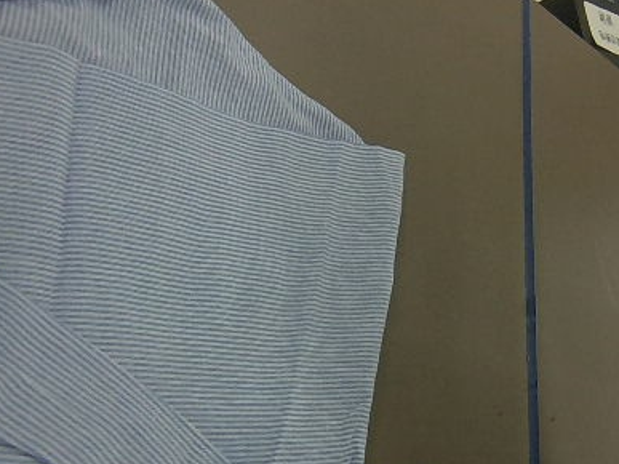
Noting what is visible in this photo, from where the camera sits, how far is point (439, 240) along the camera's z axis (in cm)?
45.9

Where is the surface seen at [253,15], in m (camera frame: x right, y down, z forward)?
(-0.030, -0.116, 0.409)

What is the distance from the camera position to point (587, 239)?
1.887 feet

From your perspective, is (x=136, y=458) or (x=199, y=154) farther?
(x=199, y=154)

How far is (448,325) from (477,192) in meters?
0.103

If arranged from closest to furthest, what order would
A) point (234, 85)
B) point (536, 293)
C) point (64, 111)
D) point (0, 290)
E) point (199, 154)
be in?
1. point (0, 290)
2. point (64, 111)
3. point (199, 154)
4. point (234, 85)
5. point (536, 293)

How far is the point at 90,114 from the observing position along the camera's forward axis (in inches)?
12.87

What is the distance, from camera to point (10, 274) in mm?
284

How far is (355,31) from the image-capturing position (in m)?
0.460

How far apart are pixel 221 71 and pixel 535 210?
0.268m

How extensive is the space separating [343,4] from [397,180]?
11.6 cm

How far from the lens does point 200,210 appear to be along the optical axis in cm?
35.1

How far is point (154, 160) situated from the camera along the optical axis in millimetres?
340

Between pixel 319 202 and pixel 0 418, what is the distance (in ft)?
0.633

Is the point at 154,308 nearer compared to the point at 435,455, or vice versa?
the point at 154,308

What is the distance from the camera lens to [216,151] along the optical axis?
14.43 inches

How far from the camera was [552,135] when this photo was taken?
0.580 meters

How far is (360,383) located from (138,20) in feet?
0.674

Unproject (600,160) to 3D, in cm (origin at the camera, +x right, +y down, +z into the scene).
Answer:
(24.4, -6.0, 62.0)

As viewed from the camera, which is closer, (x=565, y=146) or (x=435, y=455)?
(x=435, y=455)

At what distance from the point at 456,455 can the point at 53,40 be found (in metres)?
0.298

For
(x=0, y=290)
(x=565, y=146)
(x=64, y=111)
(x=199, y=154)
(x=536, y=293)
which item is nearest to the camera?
(x=0, y=290)

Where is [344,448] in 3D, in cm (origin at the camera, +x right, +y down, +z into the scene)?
(1.7, 10.4, 35.2)
